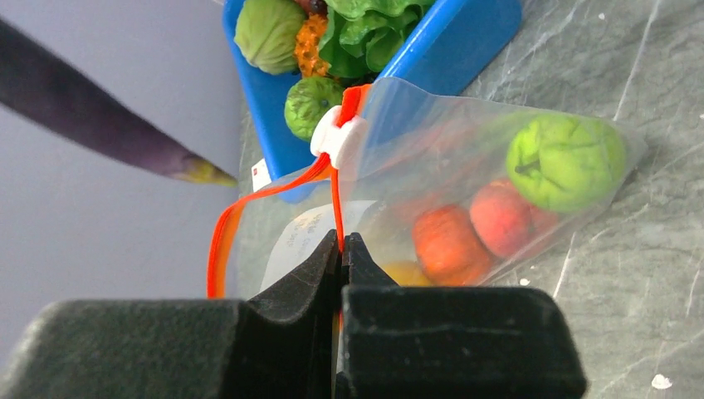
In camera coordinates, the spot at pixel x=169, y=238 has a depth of 68.3 cm.
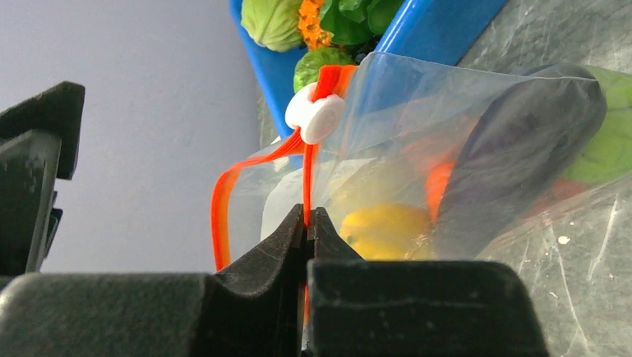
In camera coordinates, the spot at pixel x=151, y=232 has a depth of 68.1 cm.
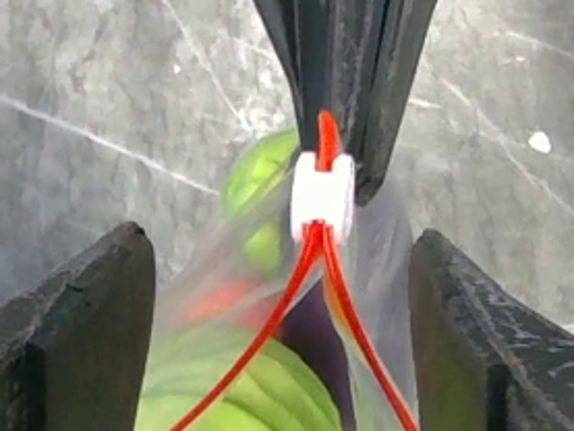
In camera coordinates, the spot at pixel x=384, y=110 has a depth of 17.2 cm.
